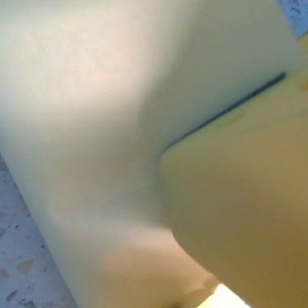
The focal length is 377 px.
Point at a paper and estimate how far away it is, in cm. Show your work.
Position in the image: (91, 105)
Edges: (3, 156), (278, 8)
Span in the image = sqrt((278 - 3)**2 + (156 - 8)**2) = 312 px
True span ~ 5.5 cm
Distance from the camera = focal length * true span / span in the image = 377 * 5.5 / 312 = 6.6 cm
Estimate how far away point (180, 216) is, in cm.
6.4
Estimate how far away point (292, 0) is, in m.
0.100
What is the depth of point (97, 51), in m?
0.061
